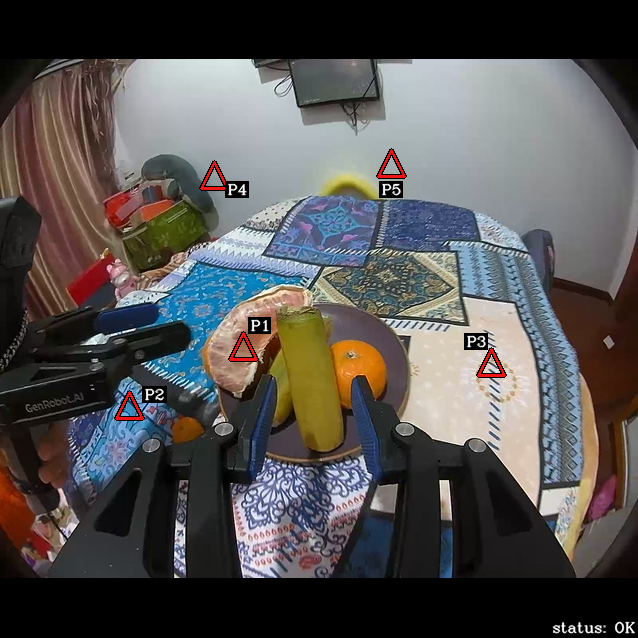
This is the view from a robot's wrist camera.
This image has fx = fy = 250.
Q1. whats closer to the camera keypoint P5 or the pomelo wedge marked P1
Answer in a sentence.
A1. The pomelo wedge marked P1 is closer to the camera.

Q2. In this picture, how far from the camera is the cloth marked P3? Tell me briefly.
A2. Roughly 21.5 centimetres from the viewpoint.

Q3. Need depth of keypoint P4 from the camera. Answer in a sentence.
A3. It's 126.3 centimetres away.

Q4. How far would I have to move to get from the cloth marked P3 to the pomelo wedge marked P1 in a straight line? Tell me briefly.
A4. 25.3 centimetres

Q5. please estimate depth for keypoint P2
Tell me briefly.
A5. Around 24.7 centimetres.

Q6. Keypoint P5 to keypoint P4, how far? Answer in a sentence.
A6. It comes to 105.4 centimetres.

